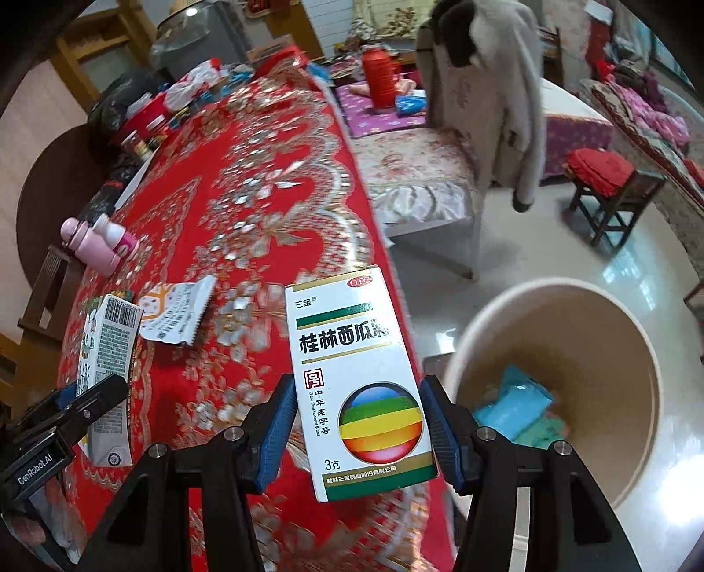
Question: What distance separates the surface at (519,144) from the camera?
Answer: about 0.425 metres

Question: the depth at the surface at (276,150)?
Answer: about 0.378 metres

Question: Let me know the depth of the surface at (282,124).
Answer: about 0.434 metres

Question: How much distance lies between the surface at (519,144) and the surface at (352,397), point to point?
Answer: about 0.628 metres

Question: Tell me the distance from the camera to the surface at (429,434).
Answer: about 0.097 metres

